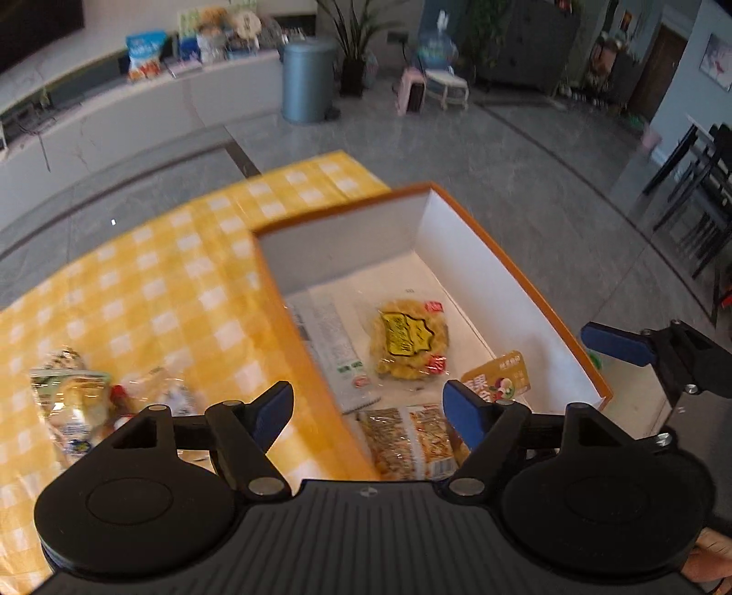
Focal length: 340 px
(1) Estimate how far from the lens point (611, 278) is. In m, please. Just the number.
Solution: 1.116
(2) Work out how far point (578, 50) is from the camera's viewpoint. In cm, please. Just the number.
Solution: 249.2
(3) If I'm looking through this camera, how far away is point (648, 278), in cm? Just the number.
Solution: 116.7
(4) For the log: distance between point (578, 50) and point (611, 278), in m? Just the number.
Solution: 3.469
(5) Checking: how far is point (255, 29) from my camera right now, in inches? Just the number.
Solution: 46.0
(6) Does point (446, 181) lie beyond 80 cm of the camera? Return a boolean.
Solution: true
